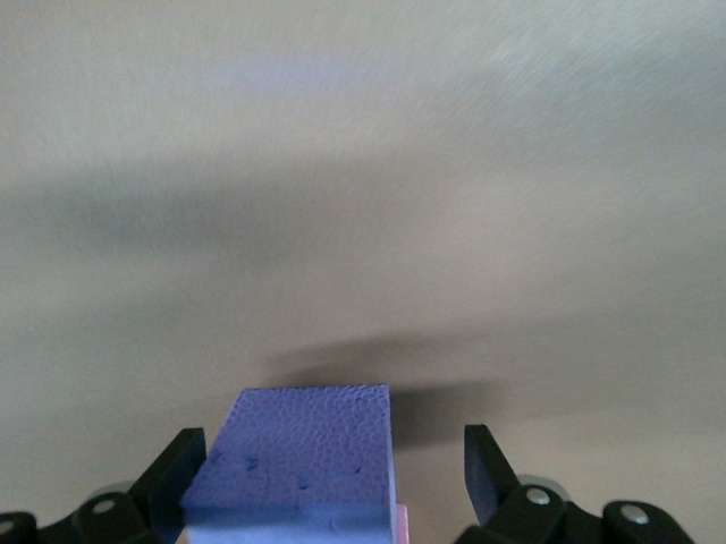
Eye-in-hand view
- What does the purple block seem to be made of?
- It seems to be made of foam.
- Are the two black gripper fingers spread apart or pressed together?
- The black fingers are spread apart.
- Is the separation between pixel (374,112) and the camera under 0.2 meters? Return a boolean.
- True
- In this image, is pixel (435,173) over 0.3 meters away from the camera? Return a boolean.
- False
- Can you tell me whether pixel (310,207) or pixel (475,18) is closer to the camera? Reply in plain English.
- Pixel (475,18), I think.
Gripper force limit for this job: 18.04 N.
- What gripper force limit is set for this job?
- 18.04 N
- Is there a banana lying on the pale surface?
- No, there isn't.
